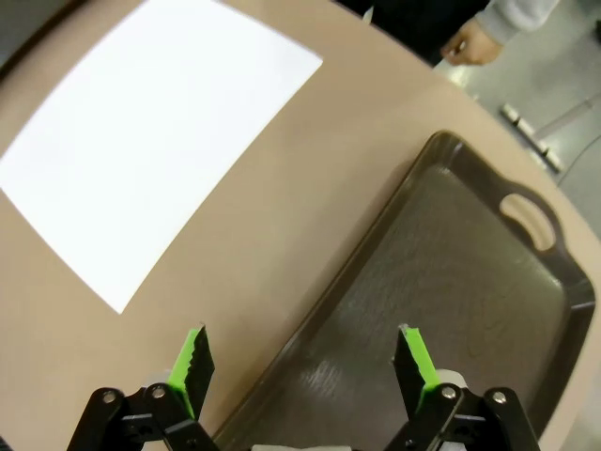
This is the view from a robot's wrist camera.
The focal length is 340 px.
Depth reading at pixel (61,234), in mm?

244 mm

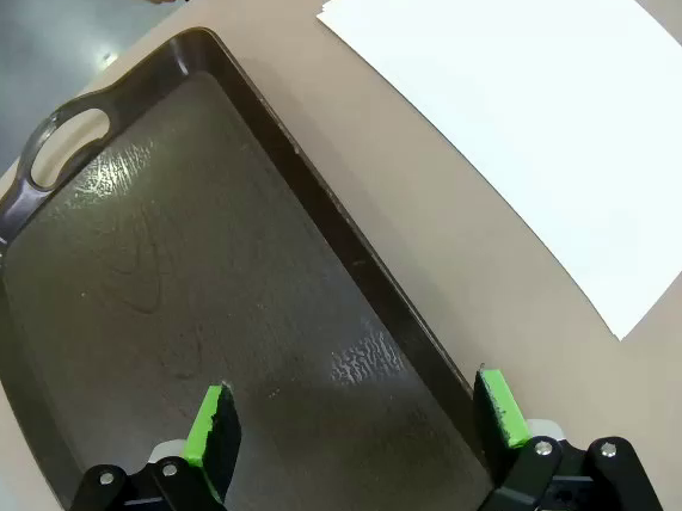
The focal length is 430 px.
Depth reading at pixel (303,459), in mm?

233 mm

